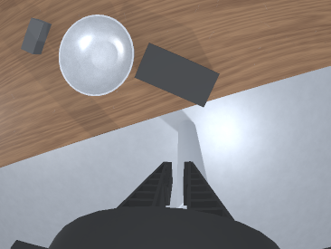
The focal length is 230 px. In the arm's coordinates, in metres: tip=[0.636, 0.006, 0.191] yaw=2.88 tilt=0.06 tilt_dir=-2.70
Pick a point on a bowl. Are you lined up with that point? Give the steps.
Bowl: pixel (96, 55)
Going straight down, the gripper lands at: (179, 95)
Error right in the picture ≈ -0.168 m
Error up in the picture ≈ 0.080 m
Picture right, in the arm's axes = (cos(yaw), sin(yaw)) = (cos(2.88), sin(2.88)) = (-0.966, 0.259)
Picture up, in the arm's axes = (-sin(yaw), cos(yaw)) = (-0.259, -0.966)
Move = error right × picture right + error up × picture up = -0.168 × (-0.966, 0.259) + 0.080 × (-0.259, -0.966) = (0.142, -0.121) m
Target = tip + move = (0.636, 0.006) + (0.142, -0.121) = (0.778, -0.115) m
Distance to move = √(0.142² + (-0.121)²) = 0.187 m
Lined up (within 0.02 m)? 0.187 ≥ 0.02, so no
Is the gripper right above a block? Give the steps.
Block: pixel (35, 36)
Going straight down, the gripper lands at: (179, 95)
Error right in the picture ≈ -0.296 m
Error up in the picture ≈ 0.135 m
Picture right, in the arm's axes = (cos(yaw), sin(yaw)) = (cos(2.88), sin(2.88)) = (-0.966, 0.259)
Picture up, in the arm's axes = (-sin(yaw), cos(yaw)) = (-0.259, -0.966)
Move = error right × picture right + error up × picture up = -0.296 × (-0.966, 0.259) + 0.135 × (-0.259, -0.966) = (0.251, -0.207) m
Target = tip + move = (0.636, 0.006) + (0.251, -0.207) = (0.887, -0.201) m
Distance to move = √(0.251² + (-0.207)²) = 0.325 m
Lined up (within 0.02 m)? 0.325 ≥ 0.02, so no
